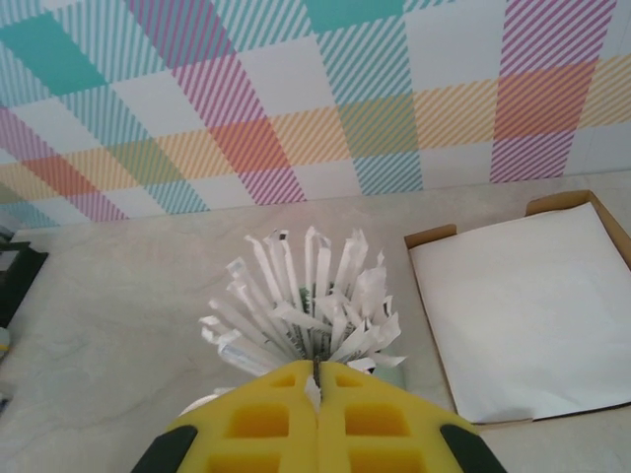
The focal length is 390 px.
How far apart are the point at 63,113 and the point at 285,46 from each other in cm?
33.1

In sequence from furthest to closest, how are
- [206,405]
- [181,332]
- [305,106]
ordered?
1. [181,332]
2. [305,106]
3. [206,405]

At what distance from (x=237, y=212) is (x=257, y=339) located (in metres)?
0.370

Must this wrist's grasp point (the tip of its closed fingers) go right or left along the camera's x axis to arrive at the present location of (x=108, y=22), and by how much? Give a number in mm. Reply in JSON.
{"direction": "left", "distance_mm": 213}

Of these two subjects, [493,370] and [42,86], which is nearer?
[493,370]

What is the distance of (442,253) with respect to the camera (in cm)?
44.8

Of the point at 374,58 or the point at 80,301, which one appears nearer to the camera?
the point at 374,58

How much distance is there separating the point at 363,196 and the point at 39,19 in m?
0.440

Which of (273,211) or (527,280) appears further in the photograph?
(273,211)

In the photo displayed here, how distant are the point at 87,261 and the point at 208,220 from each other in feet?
0.792

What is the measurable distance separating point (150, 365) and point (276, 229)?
0.262 m

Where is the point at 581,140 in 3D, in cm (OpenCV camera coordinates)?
(32.1, -11.6, 45.5)

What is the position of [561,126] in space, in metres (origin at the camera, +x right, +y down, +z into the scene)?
(0.289, -0.128, 0.443)

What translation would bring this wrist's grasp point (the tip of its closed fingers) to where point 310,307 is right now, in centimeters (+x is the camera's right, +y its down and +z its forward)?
(-0.2, 2.3, 23.0)

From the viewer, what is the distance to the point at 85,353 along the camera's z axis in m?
0.574

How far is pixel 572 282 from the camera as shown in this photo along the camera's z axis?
1.282 ft

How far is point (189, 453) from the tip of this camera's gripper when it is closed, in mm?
42

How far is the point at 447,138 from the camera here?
477 millimetres

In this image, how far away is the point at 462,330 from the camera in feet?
1.303

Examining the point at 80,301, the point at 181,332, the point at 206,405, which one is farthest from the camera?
the point at 80,301

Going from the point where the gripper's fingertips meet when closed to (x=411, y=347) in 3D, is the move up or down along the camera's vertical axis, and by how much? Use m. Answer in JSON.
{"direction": "down", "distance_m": 0.090}

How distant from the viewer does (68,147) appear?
1.884 feet

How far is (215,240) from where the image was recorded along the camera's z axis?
622 mm

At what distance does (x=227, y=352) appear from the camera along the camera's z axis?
27.5cm

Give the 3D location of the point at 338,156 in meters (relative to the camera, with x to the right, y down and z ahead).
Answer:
(0.038, -0.110, 0.524)

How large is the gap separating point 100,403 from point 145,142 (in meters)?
0.364

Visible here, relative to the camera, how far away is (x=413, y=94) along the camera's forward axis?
1.414ft
